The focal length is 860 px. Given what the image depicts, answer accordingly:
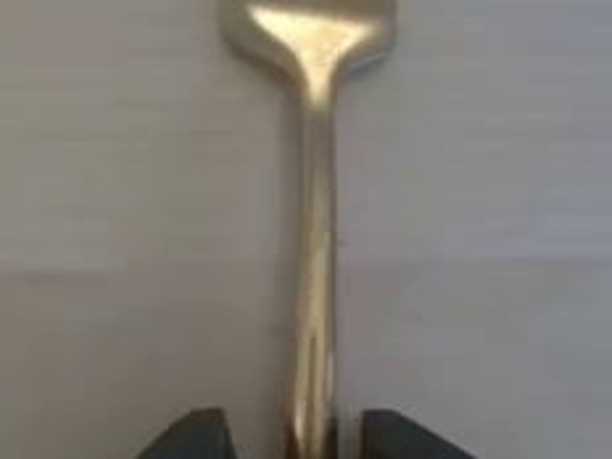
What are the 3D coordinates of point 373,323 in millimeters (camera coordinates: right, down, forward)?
(9, 13, 117)

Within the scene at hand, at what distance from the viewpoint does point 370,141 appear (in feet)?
0.405

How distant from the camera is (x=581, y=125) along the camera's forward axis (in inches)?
5.28

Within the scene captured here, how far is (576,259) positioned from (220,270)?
0.171 feet

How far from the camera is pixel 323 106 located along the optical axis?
11.5cm

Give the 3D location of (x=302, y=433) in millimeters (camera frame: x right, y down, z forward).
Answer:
(-1, 25, 106)

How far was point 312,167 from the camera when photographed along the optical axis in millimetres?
114

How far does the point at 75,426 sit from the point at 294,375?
0.028 meters

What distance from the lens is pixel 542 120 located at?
13.3 cm

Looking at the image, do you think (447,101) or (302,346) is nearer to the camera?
(302,346)

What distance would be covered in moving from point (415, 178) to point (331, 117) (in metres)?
0.017

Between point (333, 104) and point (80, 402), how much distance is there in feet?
0.166

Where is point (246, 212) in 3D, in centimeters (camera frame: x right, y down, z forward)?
(-0.8, -0.2, 11.6)

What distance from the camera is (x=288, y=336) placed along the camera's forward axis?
11.2 centimetres

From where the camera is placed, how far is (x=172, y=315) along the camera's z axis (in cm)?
11.0

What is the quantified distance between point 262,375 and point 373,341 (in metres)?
0.016

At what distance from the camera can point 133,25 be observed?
4.74 inches

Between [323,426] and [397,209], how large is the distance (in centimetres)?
3.3

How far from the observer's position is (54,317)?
0.107 meters

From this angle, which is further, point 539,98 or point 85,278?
point 539,98
